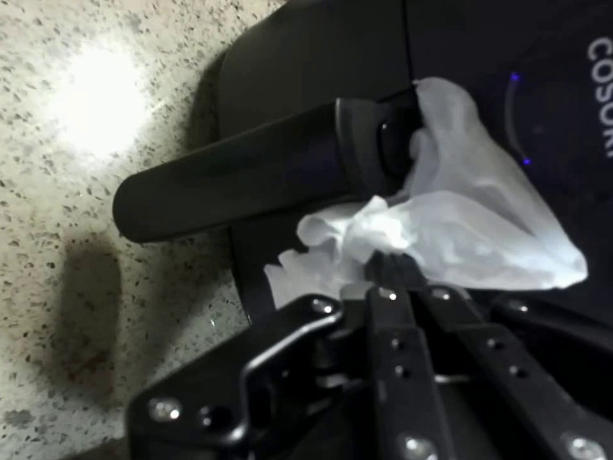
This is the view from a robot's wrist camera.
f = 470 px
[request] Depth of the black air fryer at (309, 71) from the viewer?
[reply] ~22.8 cm
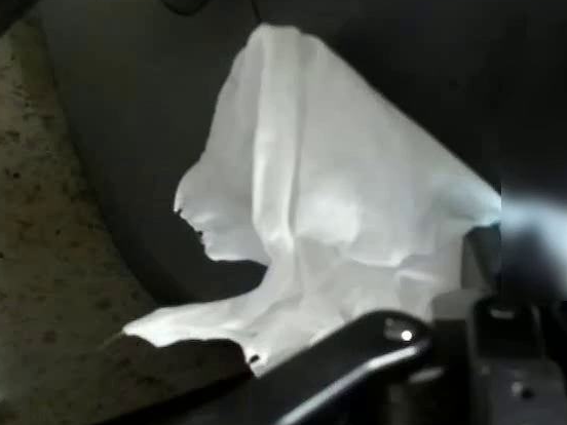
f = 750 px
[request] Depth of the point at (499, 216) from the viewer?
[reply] ~15.4 cm
